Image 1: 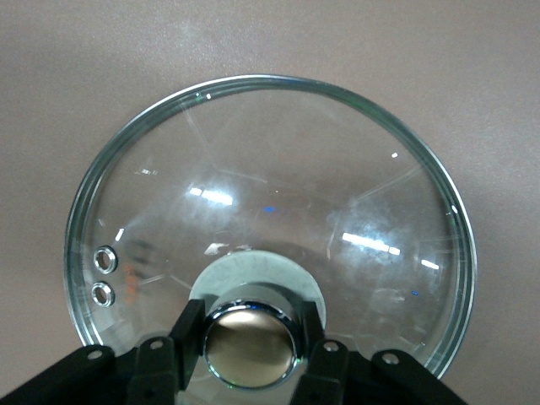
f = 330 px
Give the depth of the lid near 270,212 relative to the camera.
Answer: 189mm.
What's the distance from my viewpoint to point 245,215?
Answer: 191mm.
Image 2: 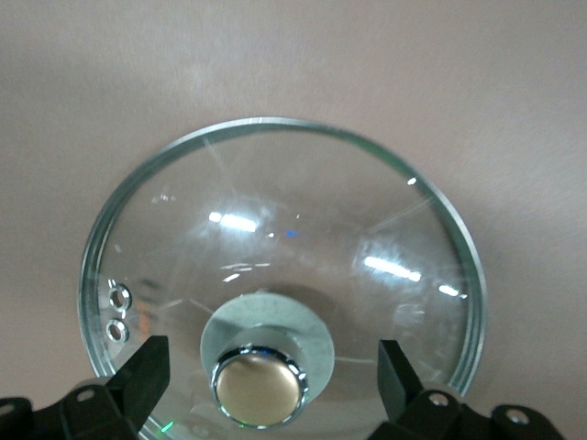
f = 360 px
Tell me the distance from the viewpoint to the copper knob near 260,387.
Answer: 160mm.
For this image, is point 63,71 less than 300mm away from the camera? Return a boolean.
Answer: True
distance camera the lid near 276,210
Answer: 204mm.
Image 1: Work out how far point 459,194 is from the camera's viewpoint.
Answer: 182mm.
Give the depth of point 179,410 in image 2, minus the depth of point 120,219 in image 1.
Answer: 36mm.
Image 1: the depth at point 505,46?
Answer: 166mm.
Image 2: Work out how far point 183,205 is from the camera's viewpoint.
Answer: 206mm.
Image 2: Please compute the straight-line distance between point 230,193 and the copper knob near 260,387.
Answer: 103mm.
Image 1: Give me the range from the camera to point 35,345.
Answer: 230mm.
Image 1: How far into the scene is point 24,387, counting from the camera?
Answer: 91mm.
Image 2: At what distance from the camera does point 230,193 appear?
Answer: 203mm.
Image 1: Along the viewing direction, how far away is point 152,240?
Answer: 202mm.
